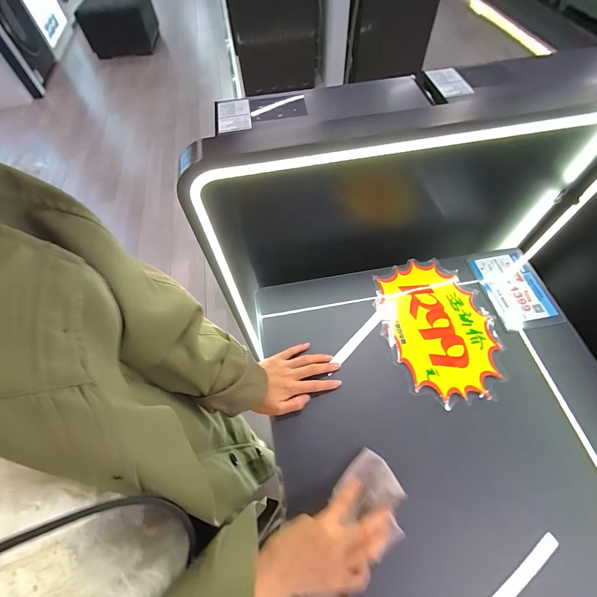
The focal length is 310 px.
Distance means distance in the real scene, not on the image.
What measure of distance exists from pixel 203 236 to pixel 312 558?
461 mm

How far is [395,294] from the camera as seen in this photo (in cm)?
57.4

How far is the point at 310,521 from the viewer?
1.198 feet

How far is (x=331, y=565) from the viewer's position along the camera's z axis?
0.33 m

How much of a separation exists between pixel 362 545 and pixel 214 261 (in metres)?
0.47

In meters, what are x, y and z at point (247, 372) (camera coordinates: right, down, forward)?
(-0.071, 0.102, 0.424)

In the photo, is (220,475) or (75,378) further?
(220,475)

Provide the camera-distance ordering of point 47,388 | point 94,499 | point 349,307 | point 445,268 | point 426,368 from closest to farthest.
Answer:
point 47,388, point 94,499, point 426,368, point 445,268, point 349,307

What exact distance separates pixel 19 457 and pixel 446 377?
0.50 metres

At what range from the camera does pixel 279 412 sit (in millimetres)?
454

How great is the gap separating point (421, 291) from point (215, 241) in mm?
386

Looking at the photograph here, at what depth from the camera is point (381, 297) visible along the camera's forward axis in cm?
58.3

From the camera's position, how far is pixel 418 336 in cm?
52.5

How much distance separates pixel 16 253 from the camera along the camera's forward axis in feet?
0.55

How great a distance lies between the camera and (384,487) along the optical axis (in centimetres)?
38.4

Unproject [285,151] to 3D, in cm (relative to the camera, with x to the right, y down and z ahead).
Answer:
(-1.7, -19.2, 40.3)

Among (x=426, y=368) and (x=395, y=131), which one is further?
(x=426, y=368)

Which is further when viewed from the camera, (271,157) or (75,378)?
(271,157)

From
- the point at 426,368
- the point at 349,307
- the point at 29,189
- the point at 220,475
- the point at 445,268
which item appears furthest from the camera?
the point at 349,307

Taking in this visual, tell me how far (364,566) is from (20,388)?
380mm

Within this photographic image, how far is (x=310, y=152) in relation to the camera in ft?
1.34

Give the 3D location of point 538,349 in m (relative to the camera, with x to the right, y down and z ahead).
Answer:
(0.411, 0.088, 0.526)

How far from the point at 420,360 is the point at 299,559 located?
317mm
